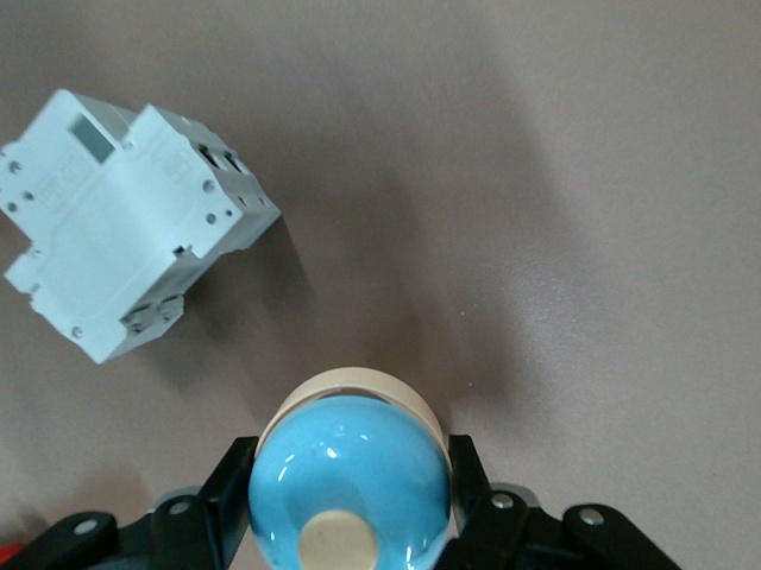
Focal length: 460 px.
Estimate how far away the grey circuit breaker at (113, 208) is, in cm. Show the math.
Physical size ≈ 7.9 cm
Opposite edges: (28, 295), (198, 123)
Size in pixels = √((198 − 28)² + (295 − 123)²) = 242 px
Depth = focal length × physical size ÷ size in pixels = 460 × 7.9 ÷ 242 = 15.0 cm
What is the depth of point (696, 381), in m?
0.162
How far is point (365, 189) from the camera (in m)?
0.165
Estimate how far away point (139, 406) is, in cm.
19.0
